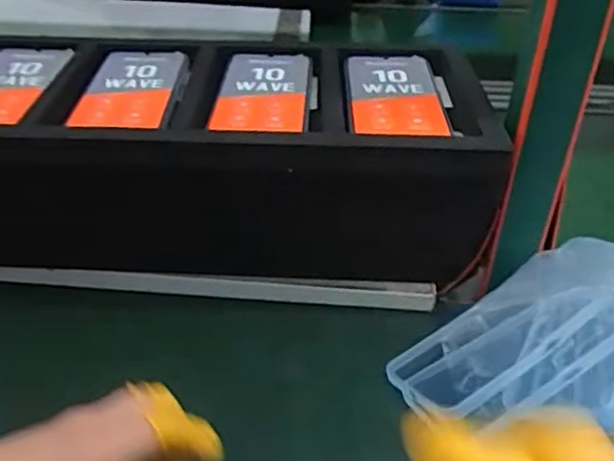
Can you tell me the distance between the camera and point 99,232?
0.565 metres

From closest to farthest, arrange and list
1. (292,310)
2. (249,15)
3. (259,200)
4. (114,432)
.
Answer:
(114,432) → (259,200) → (292,310) → (249,15)

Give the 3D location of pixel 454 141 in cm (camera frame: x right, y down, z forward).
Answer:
(10.7, -6.5, 50.0)

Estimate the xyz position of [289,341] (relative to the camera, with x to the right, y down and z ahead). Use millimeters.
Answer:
(-15, 91, 561)

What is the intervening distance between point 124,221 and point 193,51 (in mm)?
195

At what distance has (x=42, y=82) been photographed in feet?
1.918

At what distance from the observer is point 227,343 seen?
561mm

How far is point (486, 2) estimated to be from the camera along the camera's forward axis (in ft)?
4.480

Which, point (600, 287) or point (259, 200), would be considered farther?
point (259, 200)

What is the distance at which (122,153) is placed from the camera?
0.488 m

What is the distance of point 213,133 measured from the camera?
0.491 metres

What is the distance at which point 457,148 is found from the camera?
49.7 centimetres

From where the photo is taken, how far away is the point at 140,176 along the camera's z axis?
1.669ft

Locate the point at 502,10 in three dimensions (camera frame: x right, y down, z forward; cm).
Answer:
(38.5, -43.3, 135.5)

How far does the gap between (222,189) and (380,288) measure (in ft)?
0.580

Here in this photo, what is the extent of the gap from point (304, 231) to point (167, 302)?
0.142 metres

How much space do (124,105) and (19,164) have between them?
9.9cm

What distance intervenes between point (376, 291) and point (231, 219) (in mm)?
148

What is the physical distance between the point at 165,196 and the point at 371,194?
0.161m

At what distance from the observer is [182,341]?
0.571 m

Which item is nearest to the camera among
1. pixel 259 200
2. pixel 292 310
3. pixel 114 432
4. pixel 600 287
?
pixel 114 432

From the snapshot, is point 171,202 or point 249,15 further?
point 249,15

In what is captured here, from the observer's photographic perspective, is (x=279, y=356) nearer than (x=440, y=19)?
Yes
